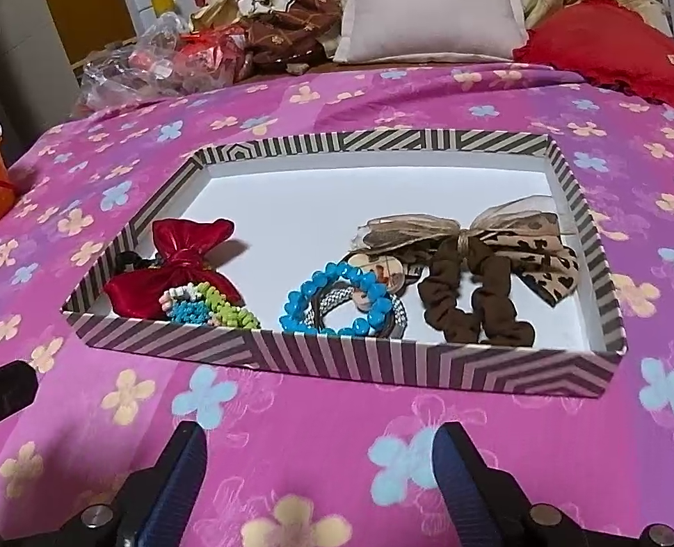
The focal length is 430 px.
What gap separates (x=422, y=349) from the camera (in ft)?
0.594

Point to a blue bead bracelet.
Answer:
[337, 299]

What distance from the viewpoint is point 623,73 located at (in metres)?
0.508

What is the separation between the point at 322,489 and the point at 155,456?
93 millimetres

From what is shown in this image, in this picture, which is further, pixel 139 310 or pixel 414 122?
pixel 414 122

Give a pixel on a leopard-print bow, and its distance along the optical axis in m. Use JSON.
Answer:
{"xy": [524, 245], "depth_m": 0.230}

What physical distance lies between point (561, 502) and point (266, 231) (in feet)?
0.892

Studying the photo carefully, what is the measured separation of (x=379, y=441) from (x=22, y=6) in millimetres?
1870

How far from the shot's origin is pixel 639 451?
6.05 inches

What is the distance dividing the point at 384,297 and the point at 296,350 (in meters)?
0.060

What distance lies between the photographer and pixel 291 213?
34.3 centimetres

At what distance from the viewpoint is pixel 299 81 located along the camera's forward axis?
663 millimetres

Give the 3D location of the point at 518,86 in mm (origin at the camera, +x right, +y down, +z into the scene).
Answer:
(251, -264, 518)

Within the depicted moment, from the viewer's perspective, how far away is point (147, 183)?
442 millimetres

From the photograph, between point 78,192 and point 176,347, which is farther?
point 78,192

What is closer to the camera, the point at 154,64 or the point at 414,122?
the point at 414,122

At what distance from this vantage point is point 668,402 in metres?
0.168

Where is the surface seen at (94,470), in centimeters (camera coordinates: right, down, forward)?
(-13.4, 10.7, 19.1)

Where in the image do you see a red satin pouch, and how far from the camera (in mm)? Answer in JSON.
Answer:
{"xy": [177, 272], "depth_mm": 266}

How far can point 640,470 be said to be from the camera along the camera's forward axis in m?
0.147

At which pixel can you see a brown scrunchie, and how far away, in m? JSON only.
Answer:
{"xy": [476, 299], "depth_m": 0.221}

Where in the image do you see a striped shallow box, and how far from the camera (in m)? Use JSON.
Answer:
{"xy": [378, 367], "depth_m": 0.199}
